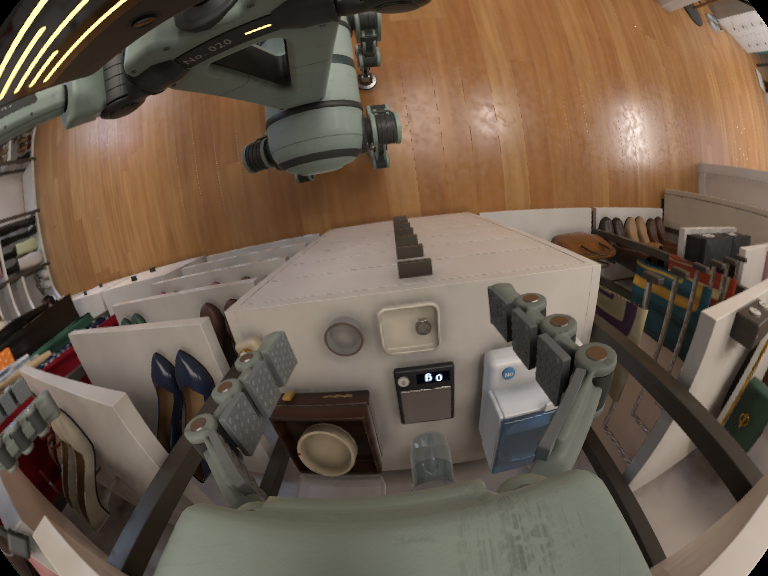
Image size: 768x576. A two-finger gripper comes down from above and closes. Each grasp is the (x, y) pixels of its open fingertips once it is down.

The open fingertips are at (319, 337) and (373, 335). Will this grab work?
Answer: Yes

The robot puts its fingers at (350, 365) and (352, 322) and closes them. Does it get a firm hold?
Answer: No

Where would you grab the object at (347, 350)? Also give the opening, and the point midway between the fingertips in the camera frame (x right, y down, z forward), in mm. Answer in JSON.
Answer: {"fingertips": [[319, 326], [370, 341]], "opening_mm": 82, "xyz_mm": [-60, 70, 423]}

